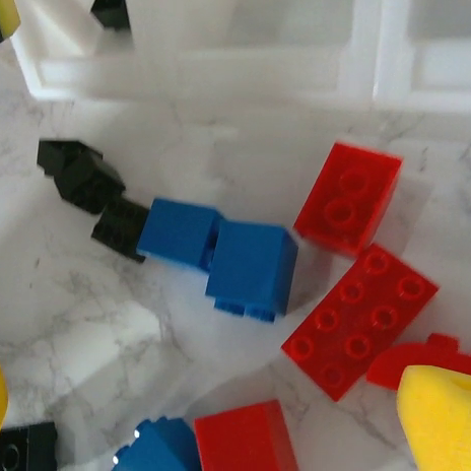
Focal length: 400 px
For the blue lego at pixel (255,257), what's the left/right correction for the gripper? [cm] Something like 2.4 cm right.
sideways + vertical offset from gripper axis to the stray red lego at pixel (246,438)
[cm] Move 1.8 cm right and 7.1 cm down.
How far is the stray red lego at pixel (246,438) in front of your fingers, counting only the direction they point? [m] About 0.042 m along the axis.
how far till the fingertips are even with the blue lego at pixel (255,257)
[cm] 9.1 cm along the approach axis.
